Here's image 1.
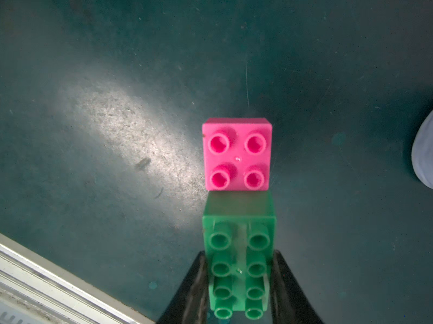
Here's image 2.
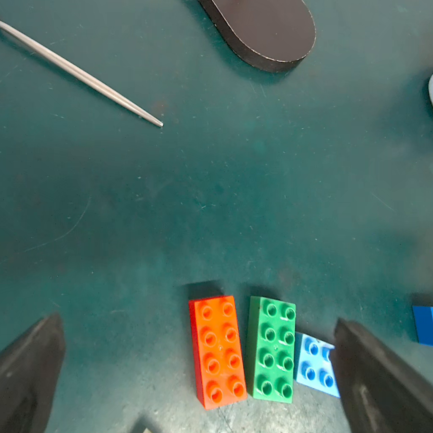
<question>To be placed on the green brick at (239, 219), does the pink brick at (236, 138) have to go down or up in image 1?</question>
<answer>down</answer>
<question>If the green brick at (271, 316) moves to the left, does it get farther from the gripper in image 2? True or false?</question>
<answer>false</answer>
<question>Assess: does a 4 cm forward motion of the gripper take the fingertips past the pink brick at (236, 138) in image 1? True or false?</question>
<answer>true</answer>
